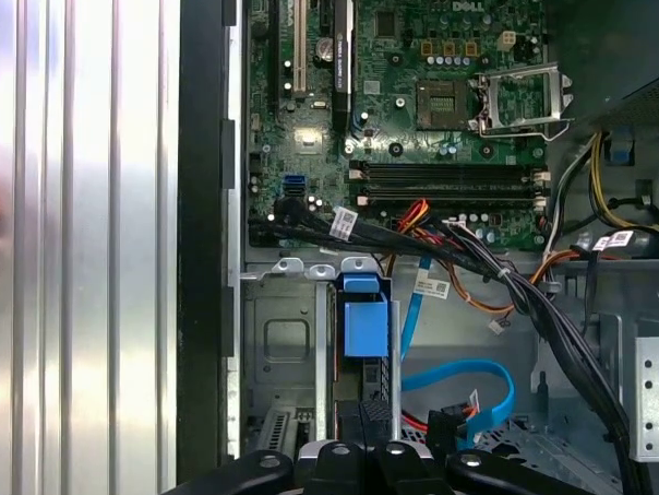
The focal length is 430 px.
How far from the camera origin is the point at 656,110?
29.9 centimetres

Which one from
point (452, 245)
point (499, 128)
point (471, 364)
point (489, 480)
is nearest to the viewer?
point (489, 480)

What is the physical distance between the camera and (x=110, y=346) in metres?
0.363

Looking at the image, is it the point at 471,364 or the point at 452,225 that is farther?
the point at 452,225

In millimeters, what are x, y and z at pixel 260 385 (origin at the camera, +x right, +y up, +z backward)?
(-57, -114, -358)

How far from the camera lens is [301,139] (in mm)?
353

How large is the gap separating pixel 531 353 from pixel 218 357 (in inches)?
11.26

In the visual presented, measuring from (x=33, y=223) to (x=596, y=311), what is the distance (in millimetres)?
443

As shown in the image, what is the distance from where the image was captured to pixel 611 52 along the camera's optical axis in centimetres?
28.9

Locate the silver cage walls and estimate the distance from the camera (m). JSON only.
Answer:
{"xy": [321, 358], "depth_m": 0.211}

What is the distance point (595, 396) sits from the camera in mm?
237

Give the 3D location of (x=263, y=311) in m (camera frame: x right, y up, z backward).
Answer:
(-0.055, -0.054, -0.361)

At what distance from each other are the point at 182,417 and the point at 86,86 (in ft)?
1.022

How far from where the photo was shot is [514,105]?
0.357 m

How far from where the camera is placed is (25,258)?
0.364 m

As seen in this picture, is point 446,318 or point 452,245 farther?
point 446,318

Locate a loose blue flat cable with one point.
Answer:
[484,366]

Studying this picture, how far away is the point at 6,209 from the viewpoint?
1.195 ft

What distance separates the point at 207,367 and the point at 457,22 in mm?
335
